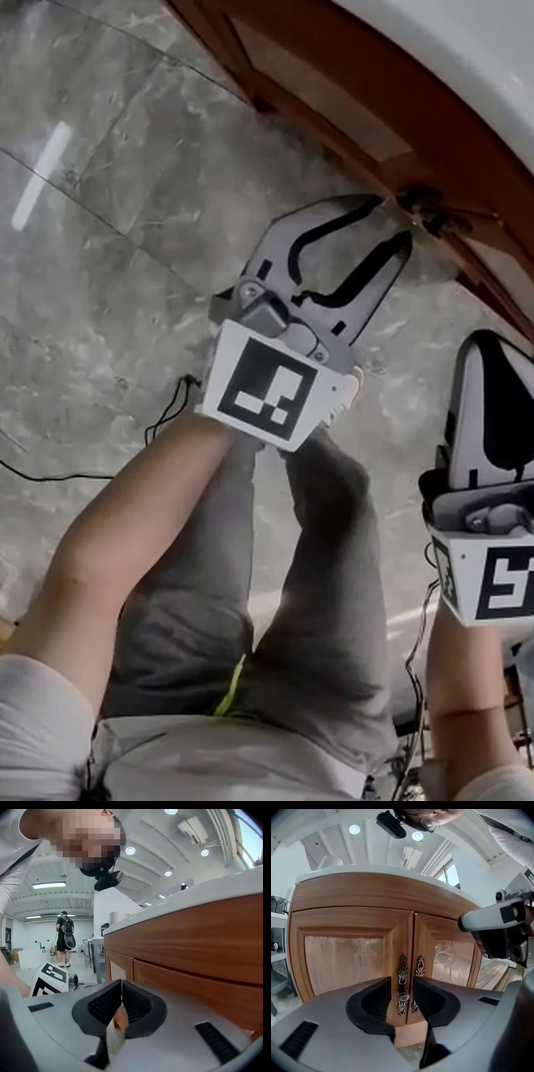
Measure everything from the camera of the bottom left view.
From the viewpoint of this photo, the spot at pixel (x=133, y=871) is five hundred thirty-eight centimetres away.
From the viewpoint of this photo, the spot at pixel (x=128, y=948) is twenty-two centimetres away.
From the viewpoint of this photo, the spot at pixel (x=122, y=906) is four hundred twenty-two centimetres away.
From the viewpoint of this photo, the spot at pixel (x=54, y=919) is three hundred eighty-nine centimetres away.
